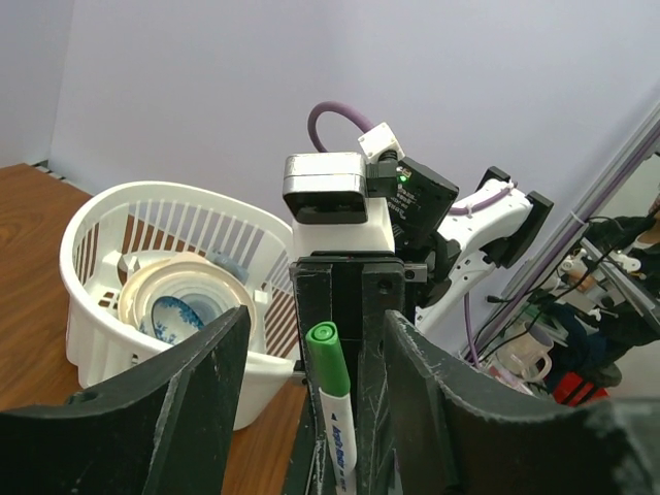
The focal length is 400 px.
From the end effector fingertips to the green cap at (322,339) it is 1 centimeter.
